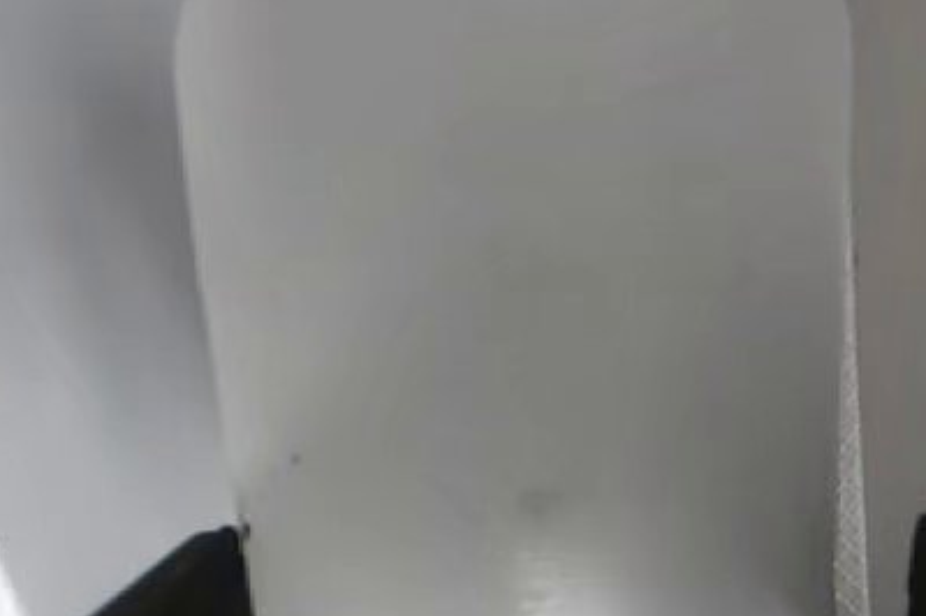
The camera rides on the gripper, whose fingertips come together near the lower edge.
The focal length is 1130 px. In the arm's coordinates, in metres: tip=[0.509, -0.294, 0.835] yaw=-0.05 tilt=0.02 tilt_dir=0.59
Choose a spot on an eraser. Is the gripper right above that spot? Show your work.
Eraser: pixel (517, 360)
Spot straight below the gripper: (569, 437)
Offset right in the image ≈ -0.006 m
Offset up in the image ≈ 0.027 m
Image right, in the arm's axes = (cos(yaw), sin(yaw)) = (cos(-0.05), sin(-0.05)) = (0.999, -0.050)
Image up, in the arm's axes = (-sin(yaw), cos(yaw)) = (0.050, 0.999)
Move = offset right * image right + offset up * image up = -0.006 * (0.999, -0.050) + 0.027 * (0.050, 0.999) = (-0.005, 0.027) m
Target = tip + move = (0.509, -0.294) + (-0.005, 0.027) = (0.504, -0.267) m
Distance to move = sqrt((-0.005)^2 + 0.027^2) = 0.027 m
Lined up (within 0.02 m)? 0.027 >= 0.02, so no
